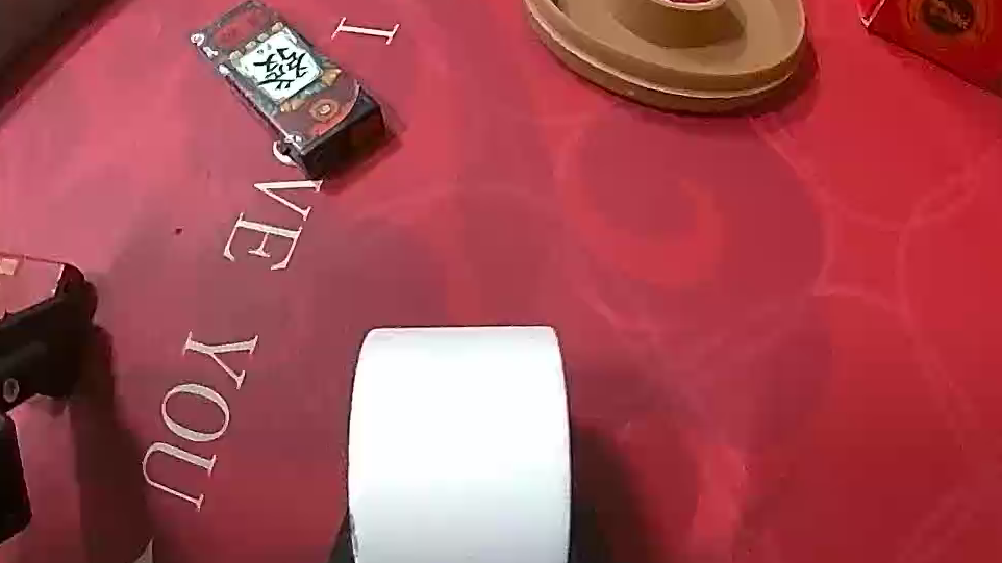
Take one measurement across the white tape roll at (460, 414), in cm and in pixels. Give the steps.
Real size ≈ 3.0 cm
Edges: (348, 470), (569, 470)
Size in the image = 569 − 348 = 221 px
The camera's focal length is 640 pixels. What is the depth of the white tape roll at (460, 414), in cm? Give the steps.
Depth = focal length × real size / size in the image = 640 × 3.0 / 221 = 8.7 cm
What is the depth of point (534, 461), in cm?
8.5
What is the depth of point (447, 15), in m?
0.168
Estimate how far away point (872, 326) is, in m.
0.139
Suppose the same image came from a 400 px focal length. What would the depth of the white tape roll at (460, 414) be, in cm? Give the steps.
Depth = focal length × real size / size in the image = 400 × 3.0 / 221 = 5.4 cm
